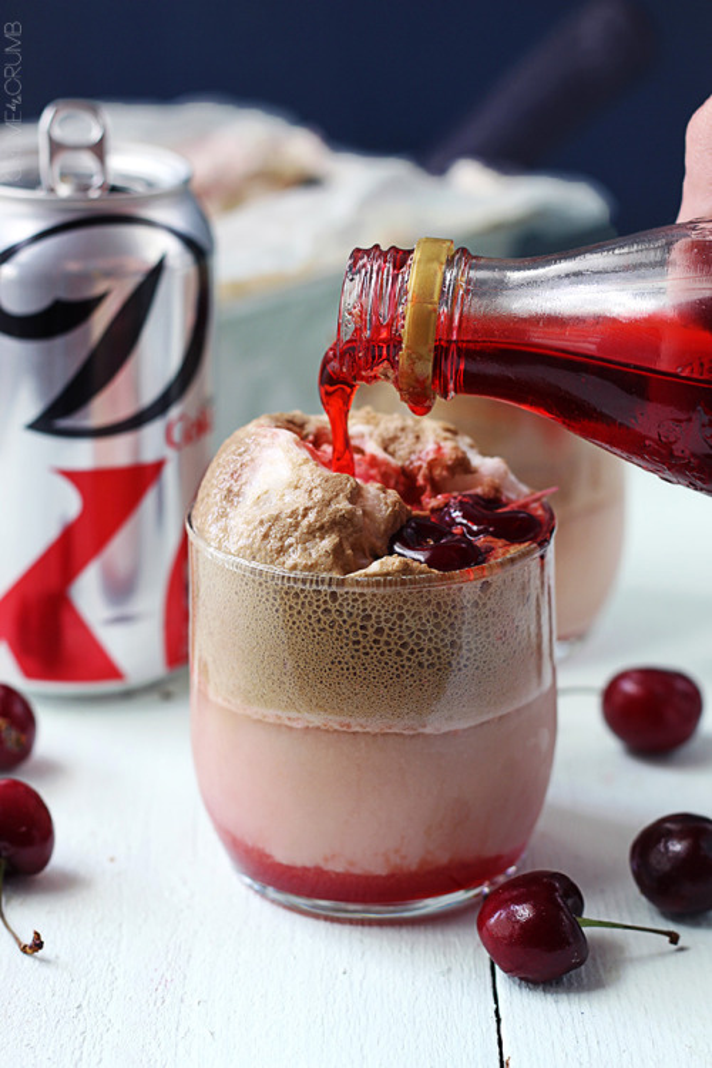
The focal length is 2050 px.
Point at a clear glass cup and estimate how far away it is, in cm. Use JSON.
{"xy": [373, 726], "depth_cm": 40.3}
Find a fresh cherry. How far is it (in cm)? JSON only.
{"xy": [540, 926], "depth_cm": 39.9}
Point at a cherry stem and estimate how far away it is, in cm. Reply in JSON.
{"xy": [628, 927], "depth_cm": 41.1}
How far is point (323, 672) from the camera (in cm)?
40.0
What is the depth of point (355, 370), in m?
0.41
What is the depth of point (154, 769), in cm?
49.6
